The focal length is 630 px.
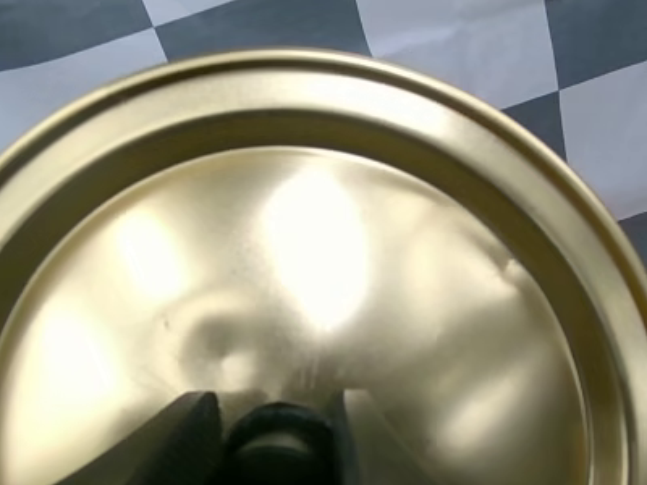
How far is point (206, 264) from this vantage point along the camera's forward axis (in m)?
0.15

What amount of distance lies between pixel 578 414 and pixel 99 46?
17.52 inches

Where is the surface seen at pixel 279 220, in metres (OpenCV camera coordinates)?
(-0.010, -0.005, 0.149)

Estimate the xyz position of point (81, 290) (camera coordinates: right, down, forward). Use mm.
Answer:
(-57, 11, 150)

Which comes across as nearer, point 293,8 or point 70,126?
point 70,126

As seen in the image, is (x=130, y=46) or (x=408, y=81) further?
(x=130, y=46)

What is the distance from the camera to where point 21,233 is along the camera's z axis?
0.15 metres

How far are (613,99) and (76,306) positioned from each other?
54.8 centimetres

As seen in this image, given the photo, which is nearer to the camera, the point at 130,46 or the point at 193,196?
the point at 193,196

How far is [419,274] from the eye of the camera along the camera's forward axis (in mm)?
146

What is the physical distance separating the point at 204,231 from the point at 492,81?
458 mm

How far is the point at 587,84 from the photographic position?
1.833 feet

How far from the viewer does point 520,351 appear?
0.14 m

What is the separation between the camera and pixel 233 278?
147 millimetres

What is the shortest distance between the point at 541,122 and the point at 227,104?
48.3 centimetres

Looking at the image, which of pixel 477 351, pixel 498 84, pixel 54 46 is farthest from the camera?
pixel 498 84

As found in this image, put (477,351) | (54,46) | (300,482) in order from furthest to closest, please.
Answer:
(54,46), (477,351), (300,482)

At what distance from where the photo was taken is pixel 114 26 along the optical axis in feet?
1.56

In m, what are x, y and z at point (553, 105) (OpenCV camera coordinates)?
(0.209, -0.124, 0.565)

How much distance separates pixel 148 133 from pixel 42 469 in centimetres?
8.1

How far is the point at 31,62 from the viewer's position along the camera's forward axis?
0.47 metres

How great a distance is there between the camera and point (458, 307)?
0.14 metres
